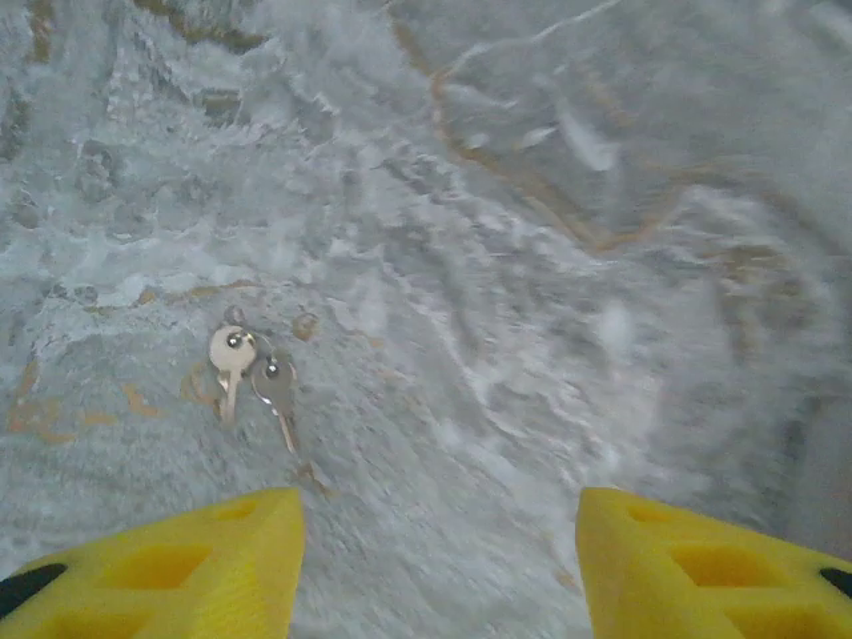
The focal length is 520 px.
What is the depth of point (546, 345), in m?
0.185
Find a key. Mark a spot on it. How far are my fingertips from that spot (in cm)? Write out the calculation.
Where the fingertips would meet: pixel (439, 516), depth ≈ 9.3 cm
Key: pixel (232, 342), depth ≈ 15.9 cm
Ahead = object depth - fingertip depth = 15.9 - 9.3 = 6.6 cm
Right of the fingertips ≈ -6.2 cm
Down from the fingertips ≈ -2.8 cm
Distance = sqrt(ahead^2 + right^2 + down^2) = sqrt(6.6^2 + (-6.2)^2 + (-2.8)^2) = 9.5 cm
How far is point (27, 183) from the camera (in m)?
0.147
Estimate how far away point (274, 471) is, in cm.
16.1
